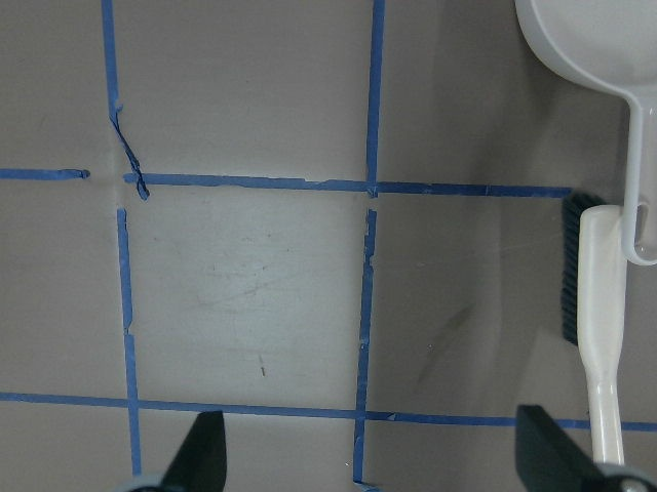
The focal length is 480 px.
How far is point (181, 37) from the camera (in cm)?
42.1
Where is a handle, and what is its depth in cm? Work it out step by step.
Location: (603, 263)
Edges: (602, 205), (602, 460)
Apparent span = 460 - 205 = 255 px
True span: about 22.3 cm
Depth = focal length * true span / apparent span = 480 * 22.3 / 255 = 42.0 cm
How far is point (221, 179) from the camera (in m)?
0.448
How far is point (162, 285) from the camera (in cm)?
47.3
